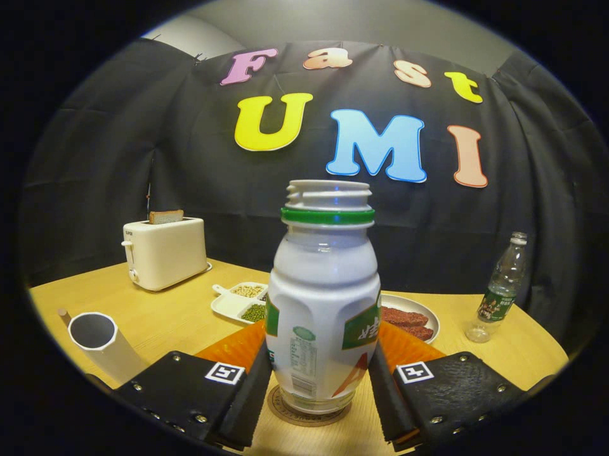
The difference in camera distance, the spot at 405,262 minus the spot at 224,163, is -6.8 inches.
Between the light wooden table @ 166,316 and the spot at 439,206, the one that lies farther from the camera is the spot at 439,206.
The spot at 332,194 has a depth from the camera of 2.9 inches.
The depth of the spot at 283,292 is 3.1 inches.
